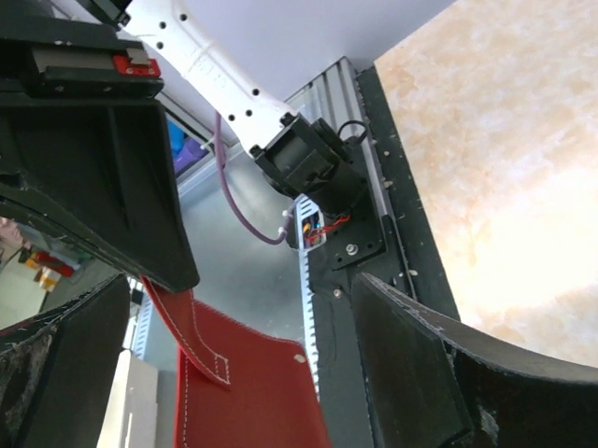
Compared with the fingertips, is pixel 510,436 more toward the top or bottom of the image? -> bottom
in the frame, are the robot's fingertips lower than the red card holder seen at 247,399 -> no
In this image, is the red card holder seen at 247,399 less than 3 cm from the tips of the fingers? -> no
